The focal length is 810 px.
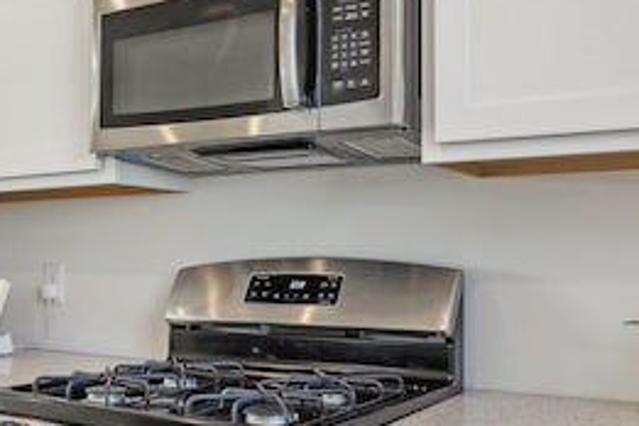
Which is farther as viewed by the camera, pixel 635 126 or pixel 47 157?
pixel 47 157

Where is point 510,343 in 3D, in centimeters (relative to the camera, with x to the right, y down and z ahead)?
(40, 28, 171)

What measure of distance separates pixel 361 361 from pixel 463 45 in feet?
2.32

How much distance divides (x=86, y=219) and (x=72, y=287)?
0.70ft

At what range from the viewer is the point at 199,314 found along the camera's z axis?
201cm

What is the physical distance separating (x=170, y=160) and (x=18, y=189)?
472mm

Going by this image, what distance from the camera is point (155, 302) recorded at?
7.37 ft

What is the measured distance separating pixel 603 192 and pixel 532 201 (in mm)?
143

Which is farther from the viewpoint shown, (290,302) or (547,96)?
(290,302)

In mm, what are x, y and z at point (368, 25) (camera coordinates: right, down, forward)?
(90, -344, 1540)

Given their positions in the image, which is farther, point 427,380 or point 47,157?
point 47,157

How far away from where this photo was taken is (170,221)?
2238 mm

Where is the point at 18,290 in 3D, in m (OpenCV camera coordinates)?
(-0.96, 0.25, 2.56)

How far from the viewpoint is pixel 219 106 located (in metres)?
1.71

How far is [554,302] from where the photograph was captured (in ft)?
5.49

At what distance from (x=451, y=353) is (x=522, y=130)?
1.72 feet

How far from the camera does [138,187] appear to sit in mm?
2058

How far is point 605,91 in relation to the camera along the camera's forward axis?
1.34 meters

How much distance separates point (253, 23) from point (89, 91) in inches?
21.1

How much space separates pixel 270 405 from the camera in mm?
1320

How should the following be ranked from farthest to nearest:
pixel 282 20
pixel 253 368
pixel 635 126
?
pixel 253 368, pixel 282 20, pixel 635 126

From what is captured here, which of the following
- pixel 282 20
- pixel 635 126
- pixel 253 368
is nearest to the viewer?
pixel 635 126

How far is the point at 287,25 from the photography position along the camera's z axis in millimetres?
1576
